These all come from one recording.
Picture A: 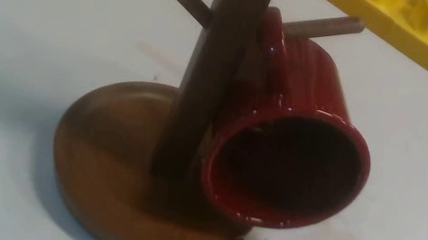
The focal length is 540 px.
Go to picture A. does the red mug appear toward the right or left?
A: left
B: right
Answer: B: right
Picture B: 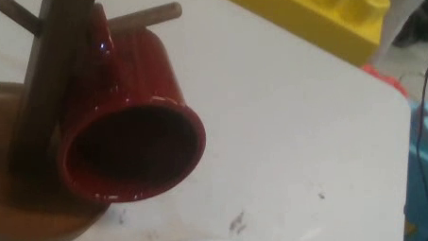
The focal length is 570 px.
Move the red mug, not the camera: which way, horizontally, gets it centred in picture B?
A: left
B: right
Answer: B: right
